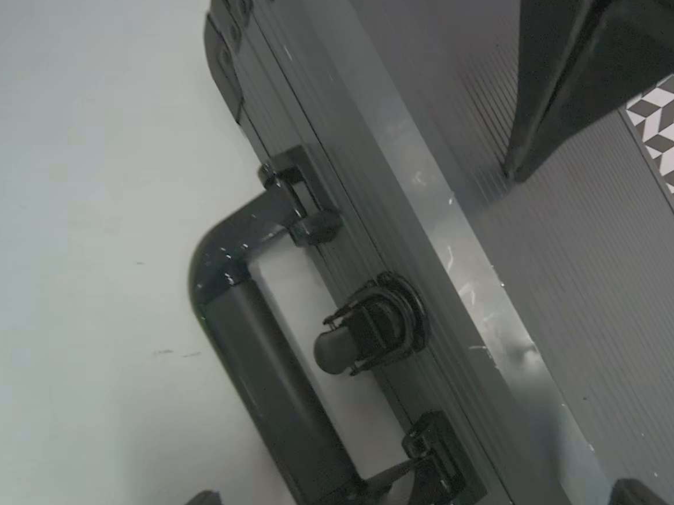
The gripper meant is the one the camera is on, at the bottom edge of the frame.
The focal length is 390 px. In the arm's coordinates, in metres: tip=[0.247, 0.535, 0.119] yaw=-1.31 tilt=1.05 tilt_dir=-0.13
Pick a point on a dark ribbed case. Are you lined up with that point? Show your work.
Dark ribbed case: at (590, 314)
Going straight down, the gripper lands at: (261, 495)
Offset right in the image ≈ 0.099 m
Offset up in the image ≈ 0.065 m
Image right, in the arm's axes = (cos(yaw), sin(yaw)) = (cos(-1.31), sin(-1.31)) = (0.258, -0.966)
Image up, in the arm's axes = (-sin(yaw), cos(yaw)) = (0.966, 0.258)
Move = offset right · image right + offset up · image up = 0.099 · (0.258, -0.966) + 0.065 · (0.966, 0.258) = (0.088, -0.079) m
Goal = tip + move = (0.247, 0.535) + (0.088, -0.079) = (0.335, 0.456) m
Length of the move = √(0.088² + (-0.079)²) = 0.118 m
Lined up (within 0.02 m)? 0.118 ≥ 0.02, so no
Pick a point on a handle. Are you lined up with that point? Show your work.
Handle: at (266, 381)
Going straight down, the gripper lands at: (261, 495)
Offset right in the image ≈ -0.014 m
Offset up in the image ≈ 0.038 m
Image right, in the arm's axes = (cos(yaw), sin(yaw)) = (cos(-1.31), sin(-1.31)) = (0.258, -0.966)
Image up, in the arm's axes = (-sin(yaw), cos(yaw)) = (0.966, 0.258)
Move = offset right · image right + offset up · image up = -0.014 · (0.258, -0.966) + 0.038 · (0.966, 0.258) = (0.033, 0.023) m
Goal = tip + move = (0.247, 0.535) + (0.033, 0.023) = (0.280, 0.558) m
Length of the move = √(0.033² + 0.023²) = 0.040 m
Lined up (within 0.02 m)? 0.040 ≥ 0.02, so no
